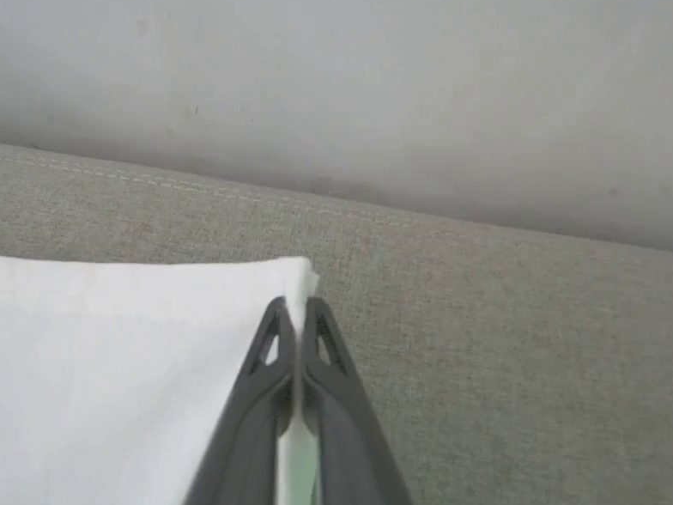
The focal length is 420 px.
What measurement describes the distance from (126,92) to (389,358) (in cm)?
21.6

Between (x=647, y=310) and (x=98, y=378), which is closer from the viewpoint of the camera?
(x=98, y=378)

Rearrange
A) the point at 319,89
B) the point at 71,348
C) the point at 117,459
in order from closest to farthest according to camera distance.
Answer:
the point at 117,459, the point at 71,348, the point at 319,89

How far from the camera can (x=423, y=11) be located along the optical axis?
169 millimetres

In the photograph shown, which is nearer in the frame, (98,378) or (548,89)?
(98,378)

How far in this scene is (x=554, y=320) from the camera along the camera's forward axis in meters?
0.174

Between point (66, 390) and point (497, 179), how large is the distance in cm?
24.9

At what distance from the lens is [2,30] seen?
208 millimetres

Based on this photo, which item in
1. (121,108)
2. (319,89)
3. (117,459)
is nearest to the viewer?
(117,459)

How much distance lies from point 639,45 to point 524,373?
134 millimetres

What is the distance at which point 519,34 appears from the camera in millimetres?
174

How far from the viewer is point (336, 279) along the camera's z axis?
0.173 metres

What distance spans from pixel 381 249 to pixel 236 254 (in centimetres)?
6.2

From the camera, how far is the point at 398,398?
0.150m

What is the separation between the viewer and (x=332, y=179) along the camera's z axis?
0.296 metres

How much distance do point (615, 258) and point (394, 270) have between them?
100mm

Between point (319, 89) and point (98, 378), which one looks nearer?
point (98, 378)

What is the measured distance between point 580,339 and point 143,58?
245 mm

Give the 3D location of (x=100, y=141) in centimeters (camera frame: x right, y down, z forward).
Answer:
(-17.6, -8.3, 29.8)

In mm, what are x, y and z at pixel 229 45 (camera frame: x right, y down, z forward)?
(-52, -100, 199)

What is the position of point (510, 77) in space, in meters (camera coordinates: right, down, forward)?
(0.077, -0.078, 0.195)

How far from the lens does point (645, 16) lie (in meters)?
0.158

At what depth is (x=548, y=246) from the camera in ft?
0.639
